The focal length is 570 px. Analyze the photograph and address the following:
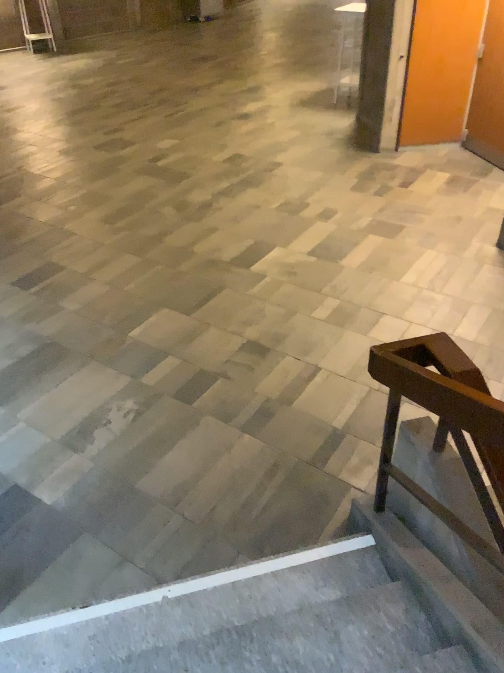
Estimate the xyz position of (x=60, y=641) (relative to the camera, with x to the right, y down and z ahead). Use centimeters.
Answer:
(-72, 114, 214)

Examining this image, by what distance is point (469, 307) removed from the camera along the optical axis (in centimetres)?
404

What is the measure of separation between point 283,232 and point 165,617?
346 centimetres

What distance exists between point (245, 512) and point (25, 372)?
1.75 meters

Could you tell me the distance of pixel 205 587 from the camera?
231 centimetres

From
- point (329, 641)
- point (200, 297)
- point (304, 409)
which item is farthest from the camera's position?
point (200, 297)

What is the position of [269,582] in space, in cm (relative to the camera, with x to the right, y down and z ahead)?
(7, 99, 232)

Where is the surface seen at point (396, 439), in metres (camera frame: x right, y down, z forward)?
(0.61, 0.44, 2.43)

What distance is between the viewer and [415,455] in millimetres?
2379

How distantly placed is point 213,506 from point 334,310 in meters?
1.81

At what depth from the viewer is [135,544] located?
2601 millimetres

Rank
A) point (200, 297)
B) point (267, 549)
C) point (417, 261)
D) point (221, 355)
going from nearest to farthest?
point (267, 549) → point (221, 355) → point (200, 297) → point (417, 261)

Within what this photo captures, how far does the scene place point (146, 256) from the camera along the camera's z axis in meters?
4.74

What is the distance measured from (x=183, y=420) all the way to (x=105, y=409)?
47 cm

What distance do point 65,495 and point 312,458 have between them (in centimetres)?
126

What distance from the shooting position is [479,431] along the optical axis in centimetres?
158

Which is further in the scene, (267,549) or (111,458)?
(111,458)

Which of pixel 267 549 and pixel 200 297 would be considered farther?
pixel 200 297

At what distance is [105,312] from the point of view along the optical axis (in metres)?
4.10

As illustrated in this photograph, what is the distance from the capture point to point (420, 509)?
7.78ft

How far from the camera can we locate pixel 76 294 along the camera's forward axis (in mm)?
4308

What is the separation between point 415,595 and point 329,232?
3403 mm
